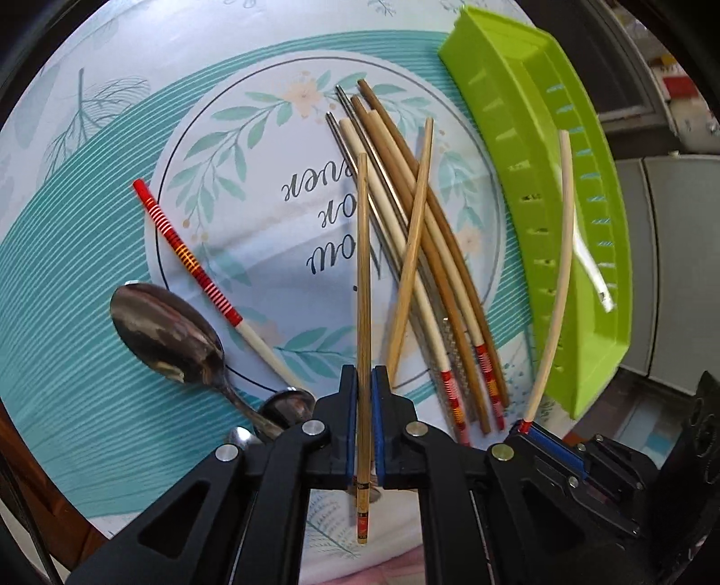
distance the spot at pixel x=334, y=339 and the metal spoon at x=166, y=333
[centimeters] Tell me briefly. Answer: Looks like 8.3 centimetres.
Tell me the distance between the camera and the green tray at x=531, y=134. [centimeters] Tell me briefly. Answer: Approximately 10.1 centimetres.
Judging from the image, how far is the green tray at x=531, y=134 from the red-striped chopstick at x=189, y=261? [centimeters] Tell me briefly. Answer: approx 17.9 centimetres
